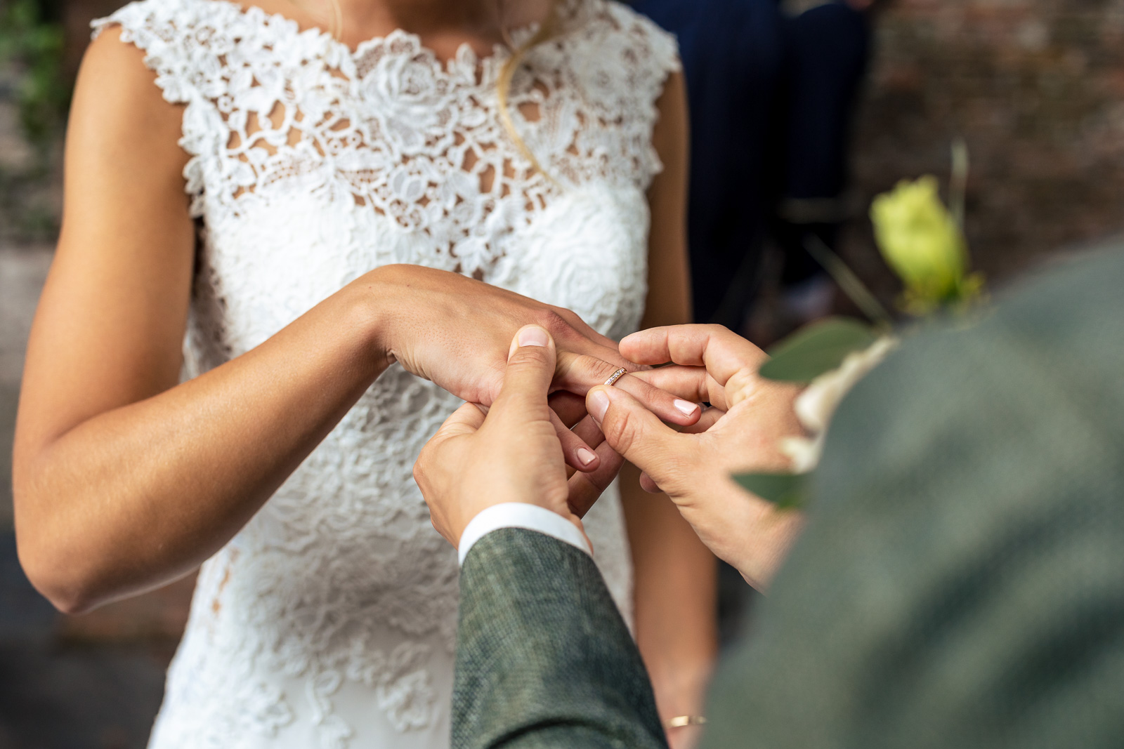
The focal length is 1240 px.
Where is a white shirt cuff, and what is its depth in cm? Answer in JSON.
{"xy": [520, 521], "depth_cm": 66.1}
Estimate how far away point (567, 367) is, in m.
0.890
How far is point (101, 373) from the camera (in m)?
0.894
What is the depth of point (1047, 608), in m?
0.447
